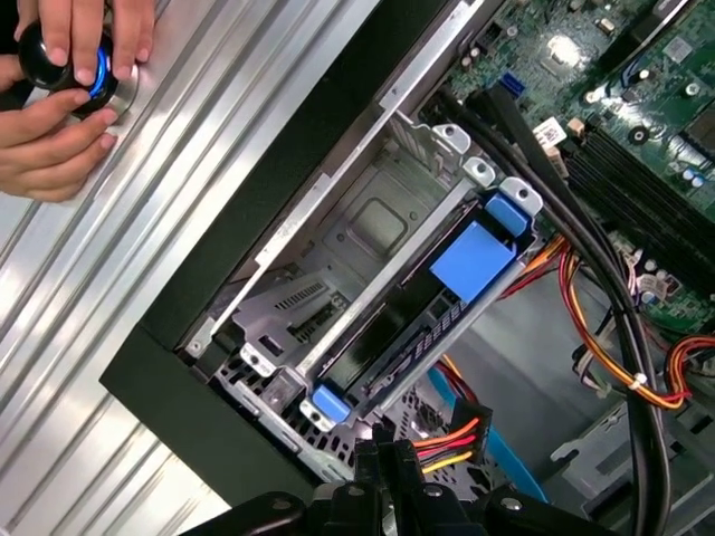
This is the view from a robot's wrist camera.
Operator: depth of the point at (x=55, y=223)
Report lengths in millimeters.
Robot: 382 mm
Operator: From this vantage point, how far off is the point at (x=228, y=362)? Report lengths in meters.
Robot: 0.191 m
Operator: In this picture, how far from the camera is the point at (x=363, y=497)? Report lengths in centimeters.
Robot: 10.5 cm
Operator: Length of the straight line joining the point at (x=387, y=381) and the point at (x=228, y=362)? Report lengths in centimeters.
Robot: 6.9 cm
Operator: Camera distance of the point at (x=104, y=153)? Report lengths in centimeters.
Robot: 35.0 cm
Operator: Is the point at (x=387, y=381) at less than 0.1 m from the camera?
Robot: No
